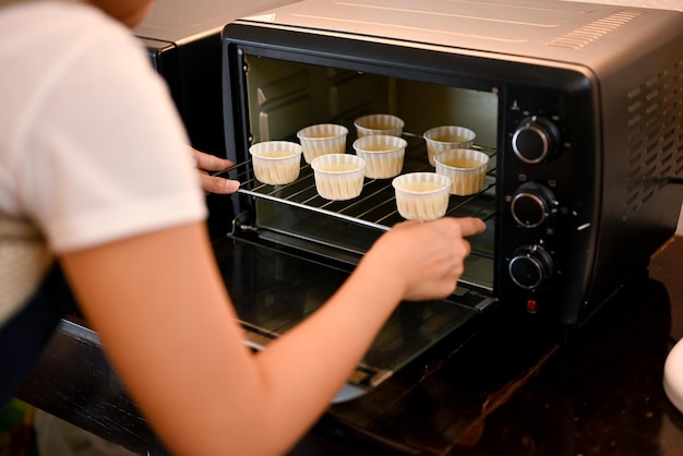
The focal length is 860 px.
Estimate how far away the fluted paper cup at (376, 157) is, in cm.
119.3
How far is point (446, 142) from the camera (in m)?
1.223
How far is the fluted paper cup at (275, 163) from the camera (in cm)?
117.2
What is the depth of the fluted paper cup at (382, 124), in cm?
128.9
